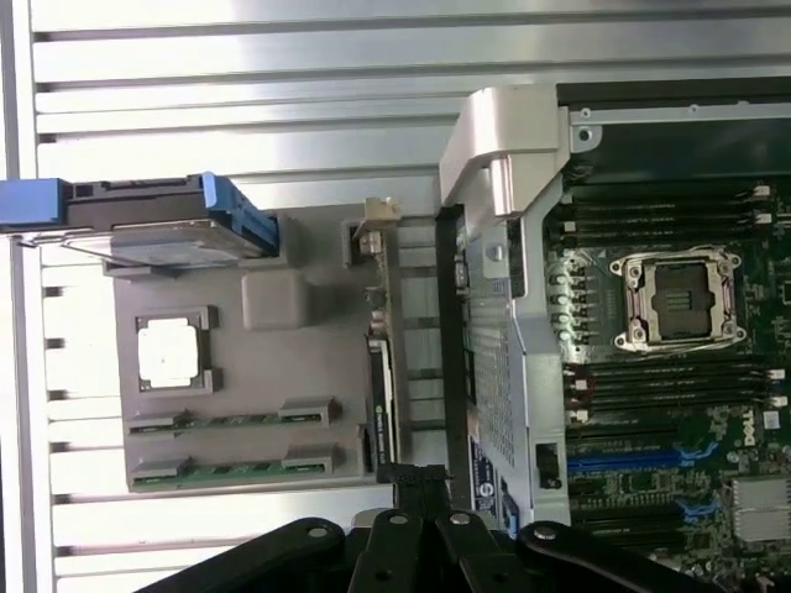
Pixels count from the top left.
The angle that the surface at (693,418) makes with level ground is 2°.
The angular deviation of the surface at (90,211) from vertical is 88°.
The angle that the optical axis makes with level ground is 87°.
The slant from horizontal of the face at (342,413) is 2°.
